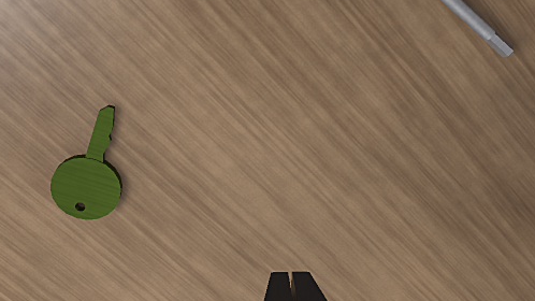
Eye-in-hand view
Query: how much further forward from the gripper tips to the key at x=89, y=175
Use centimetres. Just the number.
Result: 8.6
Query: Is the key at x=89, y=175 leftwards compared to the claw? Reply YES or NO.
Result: YES
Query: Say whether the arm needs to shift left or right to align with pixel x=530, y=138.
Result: right
